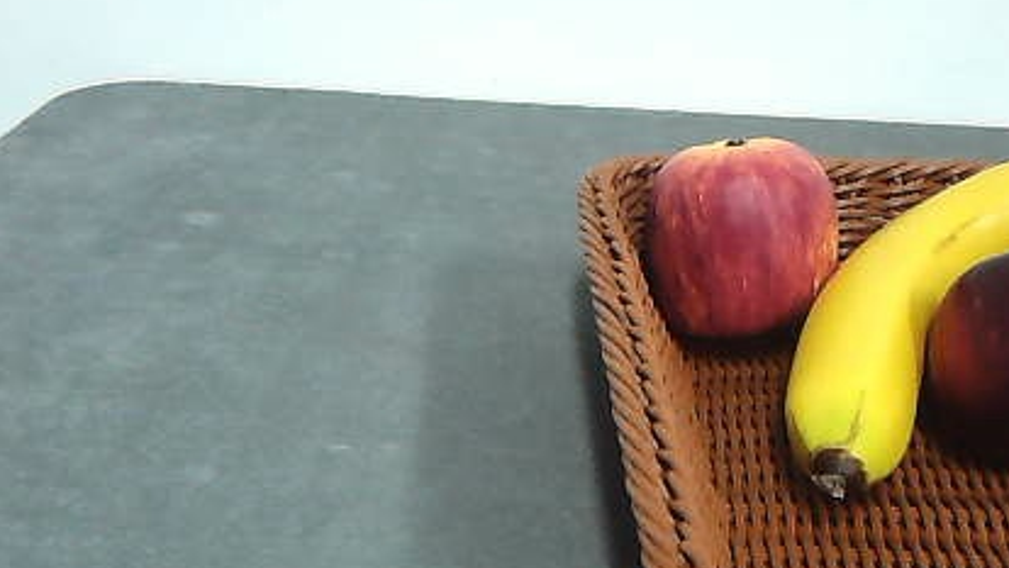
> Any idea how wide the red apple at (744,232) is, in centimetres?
6.5 centimetres
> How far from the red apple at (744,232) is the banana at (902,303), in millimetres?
56 millimetres
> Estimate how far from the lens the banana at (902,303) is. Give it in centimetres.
35.4 centimetres
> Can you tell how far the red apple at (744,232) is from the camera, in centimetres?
36.4 centimetres
